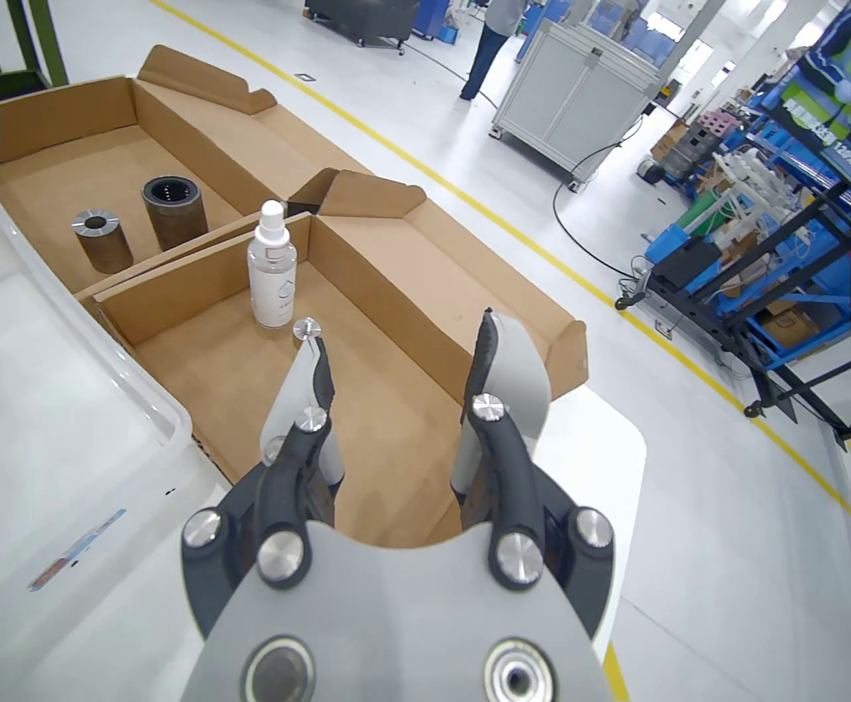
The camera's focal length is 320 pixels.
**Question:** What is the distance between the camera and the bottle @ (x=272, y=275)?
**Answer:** 0.280m from the camera.

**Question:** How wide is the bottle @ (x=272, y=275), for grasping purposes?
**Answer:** 0.040m

